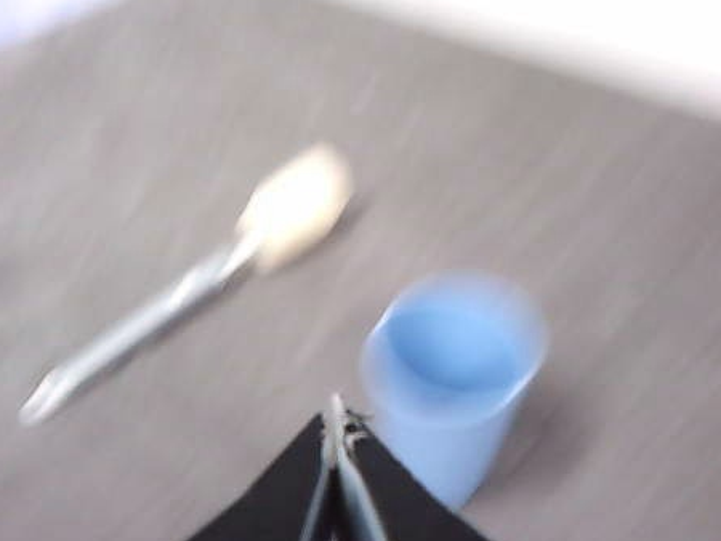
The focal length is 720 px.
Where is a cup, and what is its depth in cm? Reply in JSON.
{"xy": [454, 354], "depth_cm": 40.9}
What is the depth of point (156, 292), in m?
0.56
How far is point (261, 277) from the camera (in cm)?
56.8
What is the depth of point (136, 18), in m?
0.91
